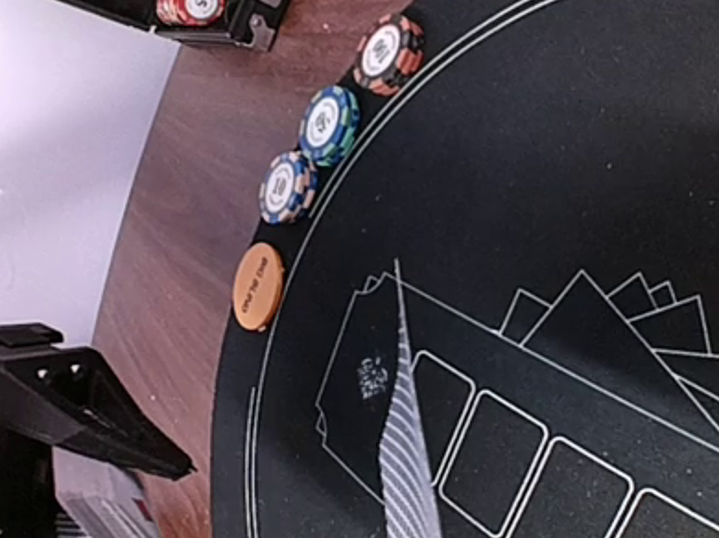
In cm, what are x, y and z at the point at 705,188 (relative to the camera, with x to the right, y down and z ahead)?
(10.2, -2.3, 16.5)

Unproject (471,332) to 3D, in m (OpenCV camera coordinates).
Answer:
(0.041, 0.024, 0.228)

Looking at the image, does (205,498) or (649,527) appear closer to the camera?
(649,527)

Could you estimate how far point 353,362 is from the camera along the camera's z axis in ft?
0.91

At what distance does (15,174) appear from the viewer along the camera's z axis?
1.879 feet

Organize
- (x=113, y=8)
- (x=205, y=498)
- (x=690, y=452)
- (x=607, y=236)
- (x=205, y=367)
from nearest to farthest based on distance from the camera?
1. (x=690, y=452)
2. (x=607, y=236)
3. (x=205, y=498)
4. (x=205, y=367)
5. (x=113, y=8)

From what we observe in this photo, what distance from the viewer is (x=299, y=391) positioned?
30.5 centimetres

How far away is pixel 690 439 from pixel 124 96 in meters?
0.59

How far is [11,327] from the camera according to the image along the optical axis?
240 mm

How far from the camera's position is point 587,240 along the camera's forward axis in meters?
0.20

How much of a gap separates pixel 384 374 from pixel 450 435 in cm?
4.5

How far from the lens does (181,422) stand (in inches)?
16.23

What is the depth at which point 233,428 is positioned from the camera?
351 mm

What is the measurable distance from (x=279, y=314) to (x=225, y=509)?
123mm

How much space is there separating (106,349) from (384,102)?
40.8 cm

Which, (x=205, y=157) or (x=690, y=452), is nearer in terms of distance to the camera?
(x=690, y=452)

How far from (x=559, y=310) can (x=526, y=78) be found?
92 mm

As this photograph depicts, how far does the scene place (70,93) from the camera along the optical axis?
570 millimetres

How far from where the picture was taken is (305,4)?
0.39m

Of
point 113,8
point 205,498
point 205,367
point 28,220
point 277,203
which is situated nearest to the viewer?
point 277,203

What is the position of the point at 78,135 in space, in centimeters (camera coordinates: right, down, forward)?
(-28.9, -13.2, 58.8)

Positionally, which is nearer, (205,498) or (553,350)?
(553,350)

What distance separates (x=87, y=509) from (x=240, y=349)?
18.9 centimetres
